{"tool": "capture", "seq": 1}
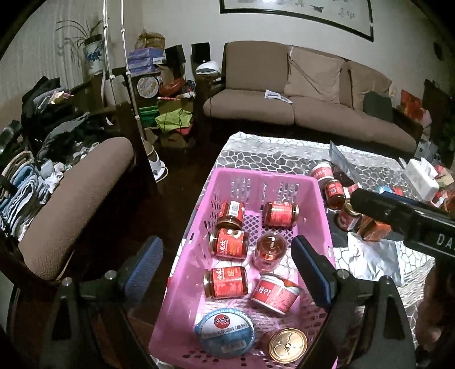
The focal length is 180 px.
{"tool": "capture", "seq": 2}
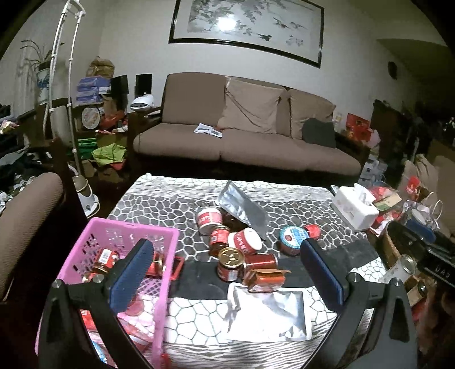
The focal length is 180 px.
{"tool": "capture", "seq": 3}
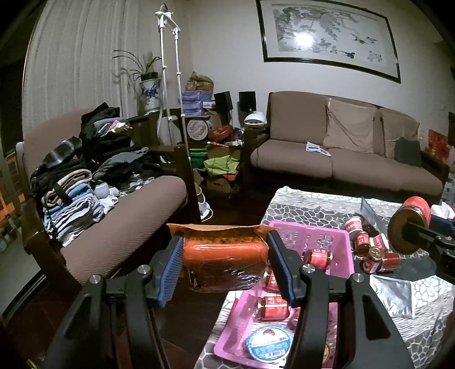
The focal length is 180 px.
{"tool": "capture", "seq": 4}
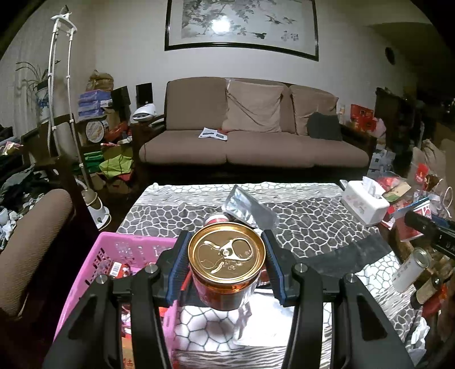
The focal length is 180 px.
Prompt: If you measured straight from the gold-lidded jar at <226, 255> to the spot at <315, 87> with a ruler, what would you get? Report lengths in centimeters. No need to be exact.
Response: 217

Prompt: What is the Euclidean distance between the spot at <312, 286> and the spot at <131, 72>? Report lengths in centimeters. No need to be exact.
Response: 217

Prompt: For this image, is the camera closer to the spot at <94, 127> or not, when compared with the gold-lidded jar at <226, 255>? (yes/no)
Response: no

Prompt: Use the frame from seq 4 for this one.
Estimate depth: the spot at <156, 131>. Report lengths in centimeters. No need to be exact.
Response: 140

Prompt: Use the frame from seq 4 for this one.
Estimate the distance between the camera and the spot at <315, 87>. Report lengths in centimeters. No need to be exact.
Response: 159

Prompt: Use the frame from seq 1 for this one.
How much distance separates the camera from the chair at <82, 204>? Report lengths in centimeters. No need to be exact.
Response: 46

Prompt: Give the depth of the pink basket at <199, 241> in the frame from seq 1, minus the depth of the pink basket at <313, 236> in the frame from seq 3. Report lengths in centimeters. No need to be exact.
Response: -15

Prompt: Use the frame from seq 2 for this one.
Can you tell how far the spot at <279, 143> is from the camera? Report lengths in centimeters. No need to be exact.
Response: 131

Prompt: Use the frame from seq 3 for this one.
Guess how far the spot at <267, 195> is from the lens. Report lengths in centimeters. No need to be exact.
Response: 142

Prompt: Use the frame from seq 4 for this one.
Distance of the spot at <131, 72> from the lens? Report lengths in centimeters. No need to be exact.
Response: 139

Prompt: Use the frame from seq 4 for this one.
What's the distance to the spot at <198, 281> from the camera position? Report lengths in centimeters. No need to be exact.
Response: 10

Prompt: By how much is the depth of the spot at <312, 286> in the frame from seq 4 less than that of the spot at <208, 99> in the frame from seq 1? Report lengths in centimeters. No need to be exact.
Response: 105

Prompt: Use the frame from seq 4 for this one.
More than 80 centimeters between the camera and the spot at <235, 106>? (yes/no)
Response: yes

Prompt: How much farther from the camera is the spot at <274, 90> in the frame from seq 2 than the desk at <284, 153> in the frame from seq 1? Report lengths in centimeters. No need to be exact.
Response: 85

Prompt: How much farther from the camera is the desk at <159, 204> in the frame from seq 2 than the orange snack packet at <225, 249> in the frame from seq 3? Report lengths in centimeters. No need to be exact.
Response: 42

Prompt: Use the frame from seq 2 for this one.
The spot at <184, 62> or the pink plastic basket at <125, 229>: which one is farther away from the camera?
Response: spot at <184, 62>

